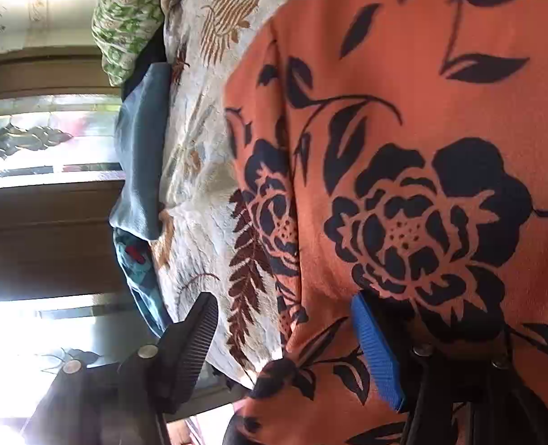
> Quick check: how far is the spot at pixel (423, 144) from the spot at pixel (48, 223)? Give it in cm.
107.8 cm
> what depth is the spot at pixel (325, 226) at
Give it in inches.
Maybe 4.1 in.
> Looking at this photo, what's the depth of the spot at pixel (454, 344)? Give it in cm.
Its depth is about 7.5 cm.
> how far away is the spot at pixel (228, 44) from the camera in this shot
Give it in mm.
Roughly 260 mm.
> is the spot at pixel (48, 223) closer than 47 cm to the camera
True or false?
False
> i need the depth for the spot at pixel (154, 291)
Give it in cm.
The camera is 53.0 cm from the spot at pixel (154, 291).
